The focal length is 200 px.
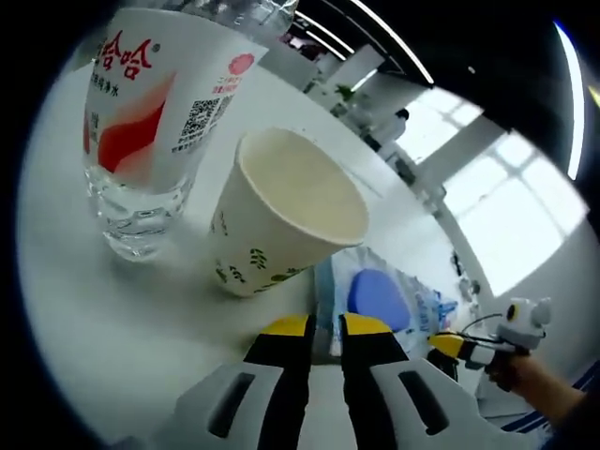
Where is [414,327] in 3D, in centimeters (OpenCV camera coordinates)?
(12.5, 12.7, 21.9)

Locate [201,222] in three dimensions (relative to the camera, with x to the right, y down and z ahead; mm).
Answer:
(-82, -6, 120)

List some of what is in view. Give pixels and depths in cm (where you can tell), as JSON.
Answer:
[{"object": "wet-wipe pack", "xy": [380, 299], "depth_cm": 19.1}, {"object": "white table", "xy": [112, 318]}]

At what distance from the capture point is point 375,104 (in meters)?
4.020

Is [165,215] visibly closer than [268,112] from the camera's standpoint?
Yes

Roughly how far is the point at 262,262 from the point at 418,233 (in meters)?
0.614

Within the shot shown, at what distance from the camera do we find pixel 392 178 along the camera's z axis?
853 mm

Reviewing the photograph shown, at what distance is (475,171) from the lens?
2.029m

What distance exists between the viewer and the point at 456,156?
7.577 ft

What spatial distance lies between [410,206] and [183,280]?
82.9cm

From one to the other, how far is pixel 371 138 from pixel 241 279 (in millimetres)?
3248

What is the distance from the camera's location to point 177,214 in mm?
79

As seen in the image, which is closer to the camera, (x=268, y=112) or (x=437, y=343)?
(x=437, y=343)

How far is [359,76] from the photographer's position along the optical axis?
409.9 cm

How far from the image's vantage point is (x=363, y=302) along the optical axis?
0.171 m

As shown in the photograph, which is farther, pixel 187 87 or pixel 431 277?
pixel 431 277

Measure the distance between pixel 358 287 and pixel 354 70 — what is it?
5831 mm

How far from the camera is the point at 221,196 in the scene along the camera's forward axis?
7.1cm
